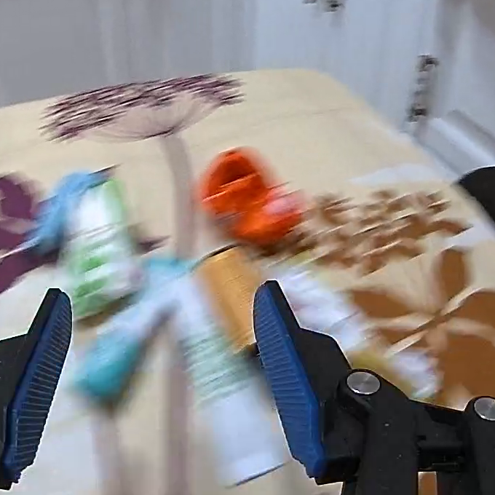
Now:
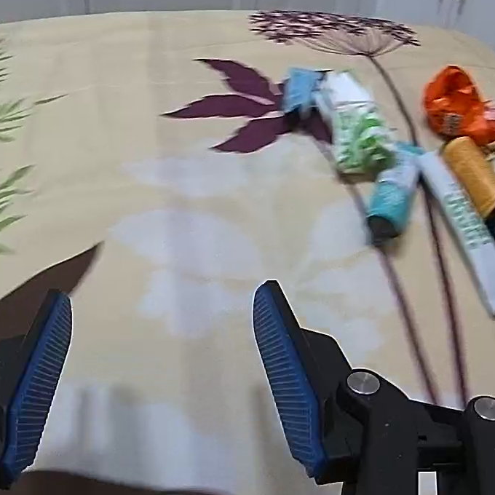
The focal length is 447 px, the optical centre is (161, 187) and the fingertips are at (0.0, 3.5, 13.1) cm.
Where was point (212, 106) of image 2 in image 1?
out of view
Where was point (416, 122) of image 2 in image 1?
[198, 222]
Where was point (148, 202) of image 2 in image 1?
out of view
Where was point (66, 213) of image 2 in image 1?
out of view
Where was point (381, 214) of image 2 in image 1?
[86, 379]
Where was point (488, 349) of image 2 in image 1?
out of view
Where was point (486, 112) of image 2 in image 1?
[270, 204]
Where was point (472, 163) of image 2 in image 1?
[232, 286]
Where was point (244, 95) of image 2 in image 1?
[2, 225]
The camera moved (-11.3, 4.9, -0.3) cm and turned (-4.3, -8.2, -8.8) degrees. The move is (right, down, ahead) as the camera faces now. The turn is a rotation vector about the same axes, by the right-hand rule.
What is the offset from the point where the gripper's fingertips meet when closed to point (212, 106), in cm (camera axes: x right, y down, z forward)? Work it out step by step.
Match in image 1: out of view, so can't triangulate
Depth ~ 27.2 cm
Right of the camera = (x - centre x) * depth / focal length = (212 - 161) * 27.2 / 447 = 3.1 cm
Down from the camera = (y - centre y) * depth / focal length = (106 - 187) * 27.2 / 447 = -4.9 cm
Offset = (right, down, depth) - fingertips = (3.1, -4.9, 27.2) - (0.0, 3.5, 13.1) = (3.1, -8.4, 14.1) cm
Between the fingers? no
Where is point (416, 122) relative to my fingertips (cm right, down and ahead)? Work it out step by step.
Match in image 1: (198, 222)
Lens distortion: too large to triangulate
Depth ~ 25.7 cm
Right of the camera ~ 16.7 cm
Down from the camera ~ -4.2 cm
Offset = (right, down, depth) - fingertips = (16.7, -4.2, 25.7) - (0.0, 3.5, 13.1) = (16.7, -7.7, 12.6) cm
Between the fingers? no
